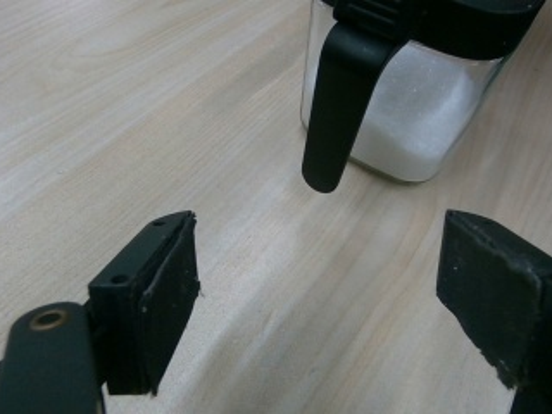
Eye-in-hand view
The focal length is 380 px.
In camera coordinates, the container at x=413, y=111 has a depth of 14.1 cm.
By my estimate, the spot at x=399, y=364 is 12.8 cm from the camera.
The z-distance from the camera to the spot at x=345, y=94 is 11.4 cm.
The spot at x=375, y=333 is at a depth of 13.4 cm.
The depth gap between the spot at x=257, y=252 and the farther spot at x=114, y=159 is 2.3 cm.
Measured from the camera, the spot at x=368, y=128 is 15.4 cm away.
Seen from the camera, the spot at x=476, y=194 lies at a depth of 17.2 cm.
